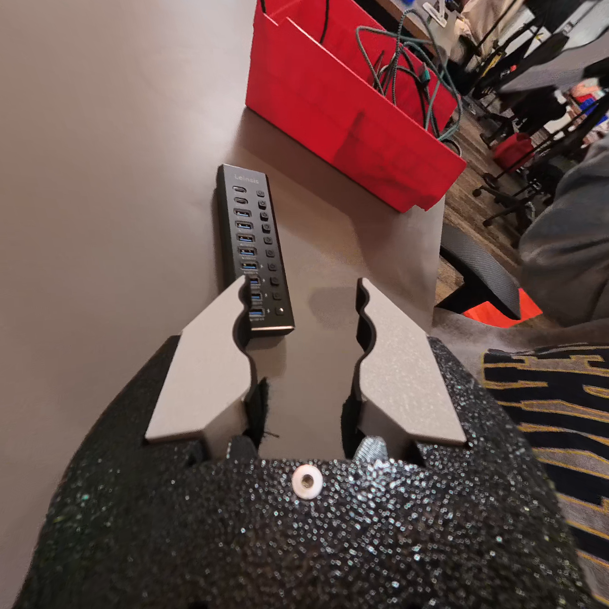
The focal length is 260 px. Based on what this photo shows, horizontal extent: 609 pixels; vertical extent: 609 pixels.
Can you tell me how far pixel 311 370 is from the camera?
0.23m

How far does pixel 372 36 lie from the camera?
0.38 meters

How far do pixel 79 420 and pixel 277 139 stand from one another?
0.35 metres

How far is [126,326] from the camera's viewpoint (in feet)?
0.58

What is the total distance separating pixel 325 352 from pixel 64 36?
1.321 ft

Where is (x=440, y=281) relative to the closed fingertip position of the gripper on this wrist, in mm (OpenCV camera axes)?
(871, -134, 1481)

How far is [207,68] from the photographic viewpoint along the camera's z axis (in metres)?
0.33

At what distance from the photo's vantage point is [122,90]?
0.26 meters

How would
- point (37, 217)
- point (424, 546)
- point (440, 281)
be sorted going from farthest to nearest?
point (440, 281) → point (37, 217) → point (424, 546)

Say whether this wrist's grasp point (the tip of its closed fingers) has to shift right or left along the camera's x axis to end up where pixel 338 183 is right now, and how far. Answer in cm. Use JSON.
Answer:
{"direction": "right", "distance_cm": 4.7}

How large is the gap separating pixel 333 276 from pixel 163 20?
15.73 inches

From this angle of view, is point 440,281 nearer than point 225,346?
No

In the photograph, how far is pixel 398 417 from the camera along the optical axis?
0.215 feet

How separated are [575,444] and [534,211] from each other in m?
3.67

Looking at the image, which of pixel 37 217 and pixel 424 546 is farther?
pixel 37 217

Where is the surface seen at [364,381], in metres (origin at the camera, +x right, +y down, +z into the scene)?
(0.018, 0.023, 0.075)

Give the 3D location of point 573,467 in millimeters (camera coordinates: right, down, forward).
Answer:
(226, 137, 214)

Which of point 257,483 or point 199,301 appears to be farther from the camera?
point 199,301

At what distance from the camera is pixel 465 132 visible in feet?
10.34

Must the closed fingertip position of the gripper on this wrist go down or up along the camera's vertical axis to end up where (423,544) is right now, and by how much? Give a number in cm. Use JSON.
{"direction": "down", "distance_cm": 5.5}

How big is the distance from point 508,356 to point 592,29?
18.625 ft

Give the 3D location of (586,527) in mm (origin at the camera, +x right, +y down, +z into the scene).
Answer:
(222, 176, 201)

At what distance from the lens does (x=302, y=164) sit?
0.34m

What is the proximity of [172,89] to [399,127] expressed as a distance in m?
0.26

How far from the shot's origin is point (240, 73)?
356mm

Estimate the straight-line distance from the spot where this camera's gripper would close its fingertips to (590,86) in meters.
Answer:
4.75

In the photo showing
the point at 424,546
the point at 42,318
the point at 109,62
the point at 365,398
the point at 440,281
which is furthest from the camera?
the point at 440,281
